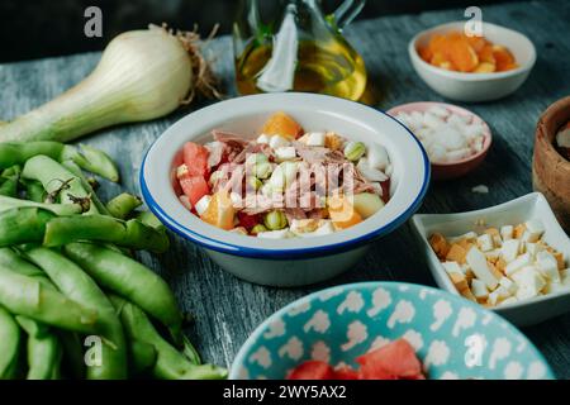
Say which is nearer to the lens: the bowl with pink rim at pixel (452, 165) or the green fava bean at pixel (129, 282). green fava bean
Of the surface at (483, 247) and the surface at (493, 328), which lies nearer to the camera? surface at (493, 328)
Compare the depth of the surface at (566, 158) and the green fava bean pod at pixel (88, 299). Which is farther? surface at (566, 158)
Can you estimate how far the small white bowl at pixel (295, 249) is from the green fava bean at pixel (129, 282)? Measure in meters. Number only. 0.103
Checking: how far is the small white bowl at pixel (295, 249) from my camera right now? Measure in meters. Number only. 0.616
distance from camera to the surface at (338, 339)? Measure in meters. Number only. 0.611
